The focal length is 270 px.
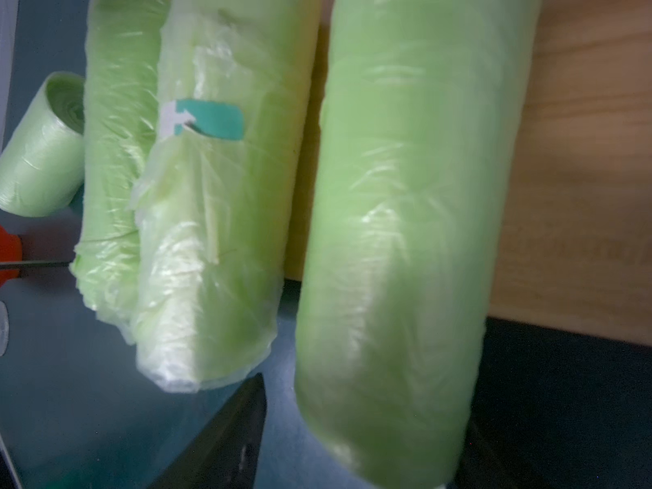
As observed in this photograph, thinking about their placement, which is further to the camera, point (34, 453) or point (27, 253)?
point (27, 253)

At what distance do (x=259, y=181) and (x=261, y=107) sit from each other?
0.02 metres

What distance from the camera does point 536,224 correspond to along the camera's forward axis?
0.265 ft

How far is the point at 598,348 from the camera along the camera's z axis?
0.257ft

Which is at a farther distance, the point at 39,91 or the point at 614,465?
the point at 39,91

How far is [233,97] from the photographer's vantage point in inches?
3.34

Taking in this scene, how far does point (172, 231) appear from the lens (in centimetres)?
8.8

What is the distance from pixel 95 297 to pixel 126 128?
67 millimetres

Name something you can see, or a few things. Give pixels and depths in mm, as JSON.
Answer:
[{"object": "teal label", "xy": [219, 121], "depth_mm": 85}]

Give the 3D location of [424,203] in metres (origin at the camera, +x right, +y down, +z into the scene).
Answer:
(0.021, -0.008, 0.056)

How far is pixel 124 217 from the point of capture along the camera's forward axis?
0.12m

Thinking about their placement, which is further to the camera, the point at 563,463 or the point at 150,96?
the point at 150,96

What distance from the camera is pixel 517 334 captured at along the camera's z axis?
89 mm

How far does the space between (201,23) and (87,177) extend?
87 mm

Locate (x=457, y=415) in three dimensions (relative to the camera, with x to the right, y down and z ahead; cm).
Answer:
(2.9, 3.6, 6.0)

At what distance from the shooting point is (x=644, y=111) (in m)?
0.07

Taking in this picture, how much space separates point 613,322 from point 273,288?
0.10 metres

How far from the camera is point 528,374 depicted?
87mm
